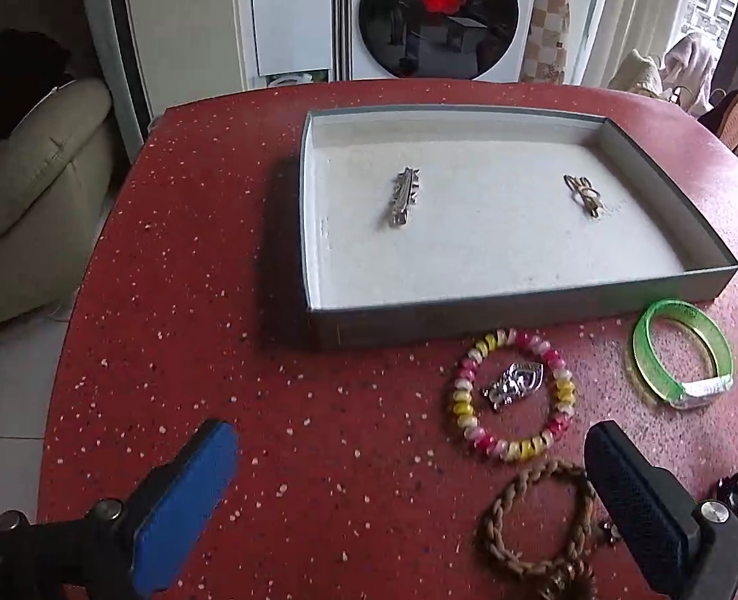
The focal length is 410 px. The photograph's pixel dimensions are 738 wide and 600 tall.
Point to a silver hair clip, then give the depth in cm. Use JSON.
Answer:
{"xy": [403, 196], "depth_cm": 27.7}

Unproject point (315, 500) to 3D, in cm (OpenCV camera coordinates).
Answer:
(-2.5, 8.6, 16.4)

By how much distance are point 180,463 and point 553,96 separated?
53.6cm

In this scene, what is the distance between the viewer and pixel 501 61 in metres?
1.146

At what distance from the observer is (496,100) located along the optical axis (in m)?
0.419

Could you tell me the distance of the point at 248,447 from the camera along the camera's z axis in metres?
0.180

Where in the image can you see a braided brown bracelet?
(539, 515)

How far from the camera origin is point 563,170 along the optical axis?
319mm

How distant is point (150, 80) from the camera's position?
800 mm

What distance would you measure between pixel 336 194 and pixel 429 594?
0.837 ft

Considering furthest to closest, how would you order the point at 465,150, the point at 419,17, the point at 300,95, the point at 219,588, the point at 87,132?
the point at 419,17 → the point at 87,132 → the point at 300,95 → the point at 465,150 → the point at 219,588

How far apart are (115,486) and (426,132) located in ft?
1.128

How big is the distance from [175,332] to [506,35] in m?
1.324

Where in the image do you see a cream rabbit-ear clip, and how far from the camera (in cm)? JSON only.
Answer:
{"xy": [583, 194], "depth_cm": 28.4}

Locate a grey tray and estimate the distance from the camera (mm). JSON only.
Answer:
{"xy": [667, 287], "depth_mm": 205}

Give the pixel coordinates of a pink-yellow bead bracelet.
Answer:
(514, 396)

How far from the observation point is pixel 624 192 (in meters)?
0.300

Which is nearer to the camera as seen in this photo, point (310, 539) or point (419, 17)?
point (310, 539)

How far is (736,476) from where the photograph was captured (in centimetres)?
13.2

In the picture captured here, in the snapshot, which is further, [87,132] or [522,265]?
[87,132]

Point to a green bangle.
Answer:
(680, 354)

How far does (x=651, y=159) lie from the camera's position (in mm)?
283

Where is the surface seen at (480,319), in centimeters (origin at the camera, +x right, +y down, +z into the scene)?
(5.6, 1.0, 20.3)
